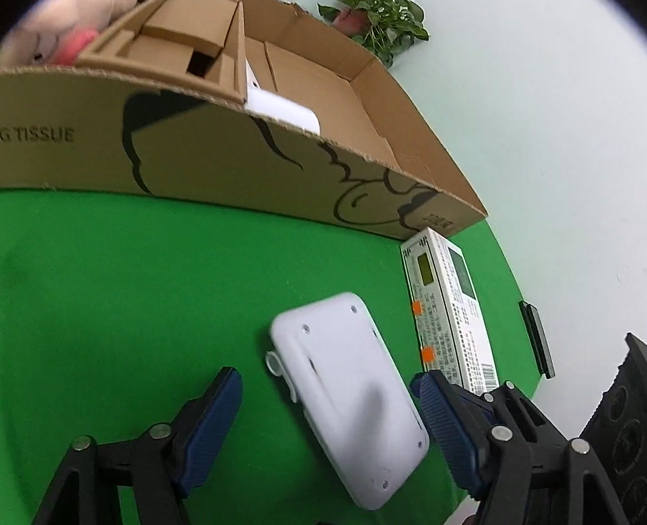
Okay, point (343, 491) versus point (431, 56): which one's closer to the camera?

Looks like point (343, 491).

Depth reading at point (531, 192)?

I'd say 57.1 centimeters.

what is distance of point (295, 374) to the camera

The depth is 11.8 centimeters.

